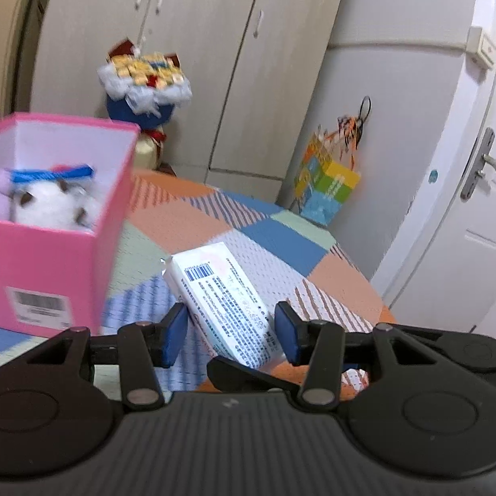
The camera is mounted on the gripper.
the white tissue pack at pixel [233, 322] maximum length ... 7.5 cm.
